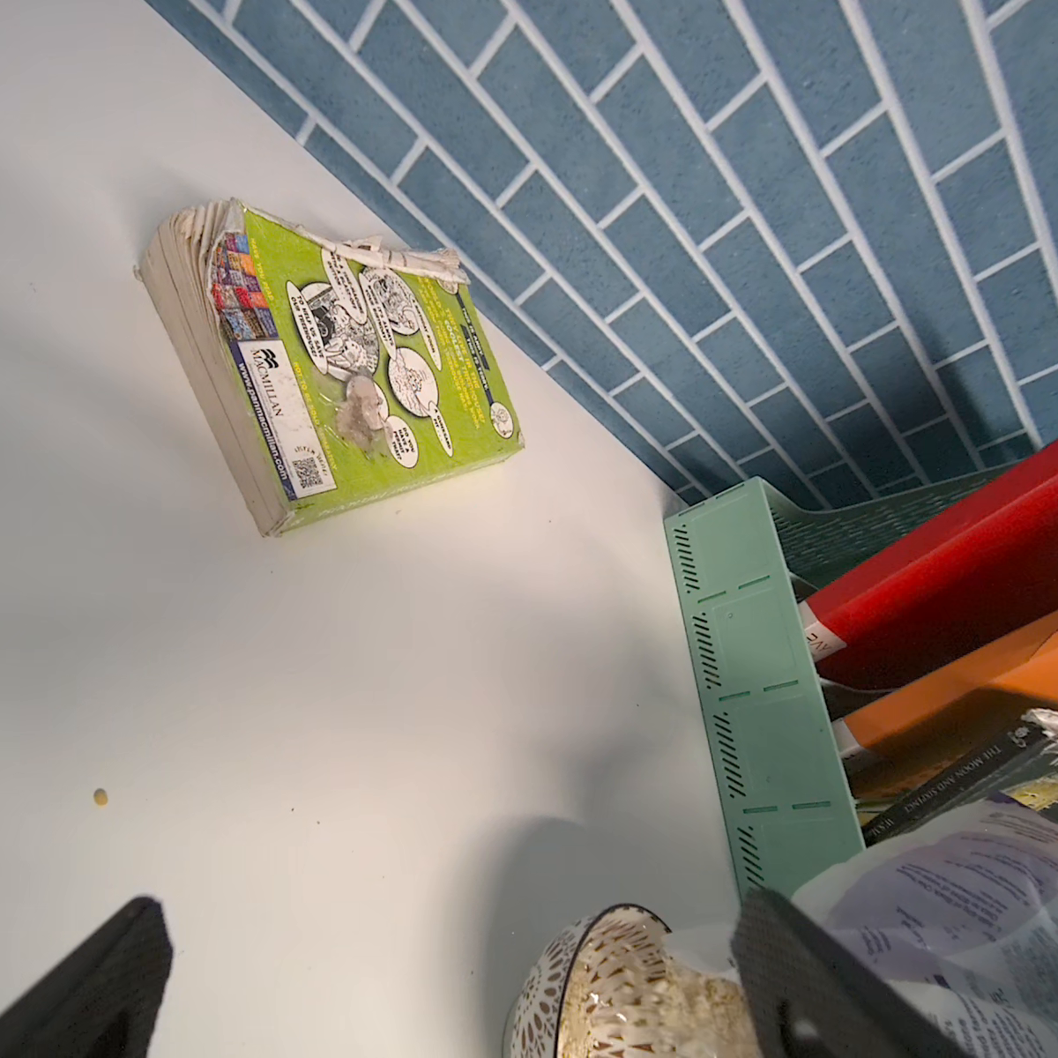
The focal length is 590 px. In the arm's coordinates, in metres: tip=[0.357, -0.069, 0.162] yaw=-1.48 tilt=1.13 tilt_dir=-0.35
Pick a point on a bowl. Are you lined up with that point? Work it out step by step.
Bowl: pixel (585, 994)
Spot straight below the gripper: (151, 906)
Offset right in the image ≈ 0.168 m
Offset up in the image ≈ -0.030 m
Image right, in the arm's axes = (cos(yaw), sin(yaw)) = (cos(-1.48), sin(-1.48)) = (0.091, -0.996)
Image up, in the arm's axes = (-sin(yaw), cos(yaw)) = (0.996, 0.091)
Move = offset right × image right + offset up × image up = 0.168 × (0.091, -0.996) + (-0.030) × (0.996, 0.091) = (-0.015, -0.170) m
Target = tip + move = (0.357, -0.069) + (-0.015, -0.170) = (0.342, -0.239) m
Length of the move = √((-0.015)² + (-0.170)²) = 0.171 m
Lined up (within 0.02 m)? 0.171 ≥ 0.02, so no
